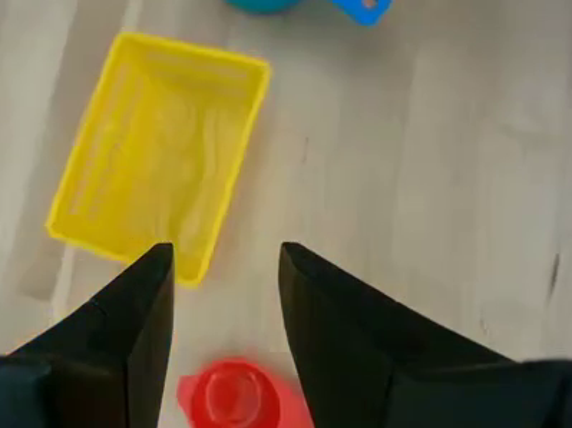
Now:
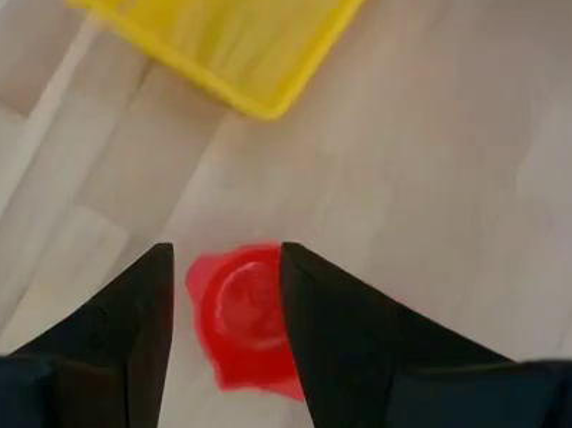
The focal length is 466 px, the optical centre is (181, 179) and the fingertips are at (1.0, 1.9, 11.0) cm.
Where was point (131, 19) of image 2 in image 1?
[92, 242]
